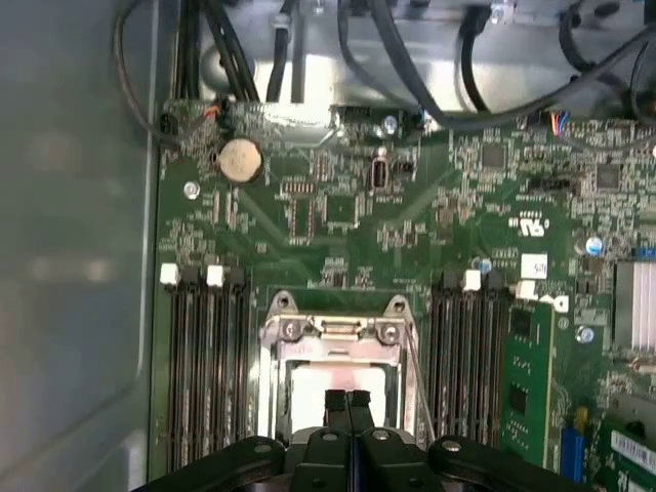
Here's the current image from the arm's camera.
Quick one: depth of the coin battery at <241, 160>?
1: 0.12 m
2: 0.30 m
3: 0.19 m
4: 0.08 m
=> 3: 0.19 m
is pixel <312, 33> more distant from the lens than pixel <80, 327>
1: Yes
2: No
=> 1: Yes
Tell me the distance from the viewpoint to the cpu cover at <331, 329>.
1: 0.29 m
2: 0.19 m
=> 2: 0.19 m
how much further is pixel <273, 363> than pixel <28, 373> from the cam
1: 0.16 m
2: 0.08 m
3: 0.04 m
=> 2: 0.08 m
